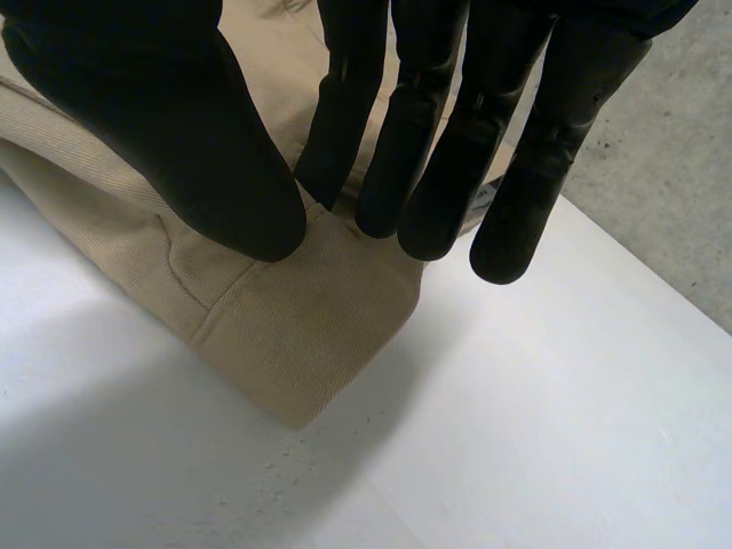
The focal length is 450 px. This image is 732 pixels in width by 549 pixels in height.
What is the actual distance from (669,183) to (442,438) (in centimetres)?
51.6

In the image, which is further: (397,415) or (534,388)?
(534,388)

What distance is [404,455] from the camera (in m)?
0.146

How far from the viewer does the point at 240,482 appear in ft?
0.382

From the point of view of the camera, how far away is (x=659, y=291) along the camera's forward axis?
49.1 centimetres

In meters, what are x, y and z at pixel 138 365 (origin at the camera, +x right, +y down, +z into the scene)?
(-0.062, 0.026, 0.125)

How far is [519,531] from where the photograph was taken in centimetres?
14.8

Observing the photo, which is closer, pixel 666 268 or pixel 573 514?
pixel 573 514

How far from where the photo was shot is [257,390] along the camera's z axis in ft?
0.432

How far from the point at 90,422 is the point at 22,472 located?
0.016 metres

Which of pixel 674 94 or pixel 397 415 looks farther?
pixel 674 94

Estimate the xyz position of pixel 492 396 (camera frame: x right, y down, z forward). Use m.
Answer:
(0.054, 0.052, 0.187)

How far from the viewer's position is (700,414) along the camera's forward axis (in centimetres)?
29.0

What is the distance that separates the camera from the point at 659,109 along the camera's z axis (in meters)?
0.510

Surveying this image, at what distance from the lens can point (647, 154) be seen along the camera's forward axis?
0.526m

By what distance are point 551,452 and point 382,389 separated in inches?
3.08

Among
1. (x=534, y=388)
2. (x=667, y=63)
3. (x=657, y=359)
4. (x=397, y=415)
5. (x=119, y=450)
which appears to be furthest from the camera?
(x=667, y=63)

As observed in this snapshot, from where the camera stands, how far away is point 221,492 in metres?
0.112

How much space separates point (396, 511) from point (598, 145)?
55.5 centimetres

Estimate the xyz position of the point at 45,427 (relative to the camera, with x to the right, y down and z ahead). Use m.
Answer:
(-0.074, 0.037, 0.104)

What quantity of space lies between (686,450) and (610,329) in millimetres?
89

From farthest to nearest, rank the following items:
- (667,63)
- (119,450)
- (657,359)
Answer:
(667,63) > (657,359) > (119,450)

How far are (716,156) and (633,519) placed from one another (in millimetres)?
477
